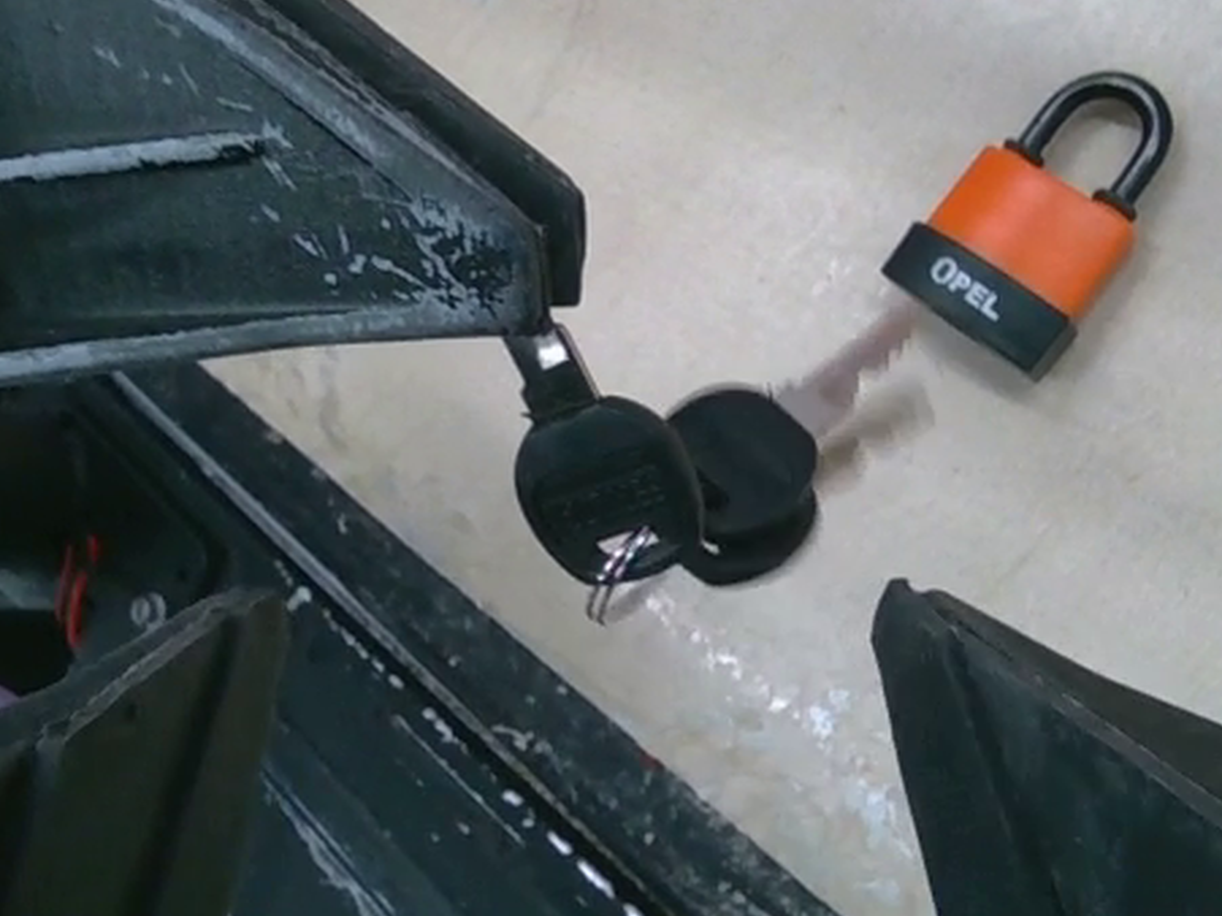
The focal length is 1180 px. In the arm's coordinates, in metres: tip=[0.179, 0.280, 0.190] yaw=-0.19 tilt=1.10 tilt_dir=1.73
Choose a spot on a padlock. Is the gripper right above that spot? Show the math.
Padlock: at (1025, 253)
Where the gripper would land: (580, 584)
Error right in the image: about 0.021 m
Error up in the image: about 0.077 m
Image right, in the arm's axes = (cos(yaw), sin(yaw)) = (cos(-0.19), sin(-0.19)) = (0.982, -0.189)
Image up, in the arm's axes = (-sin(yaw), cos(yaw)) = (0.189, 0.982)
Move = error right * image right + error up * image up = 0.021 * (0.982, -0.189) + 0.077 * (0.189, 0.982) = (0.035, 0.072) m
Target = tip + move = (0.179, 0.280) + (0.035, 0.072) = (0.214, 0.352) m
Length of the move = sqrt(0.035^2 + 0.072^2) = 0.080 m
Lined up (within 0.02 m)? 0.080 >= 0.02, so no
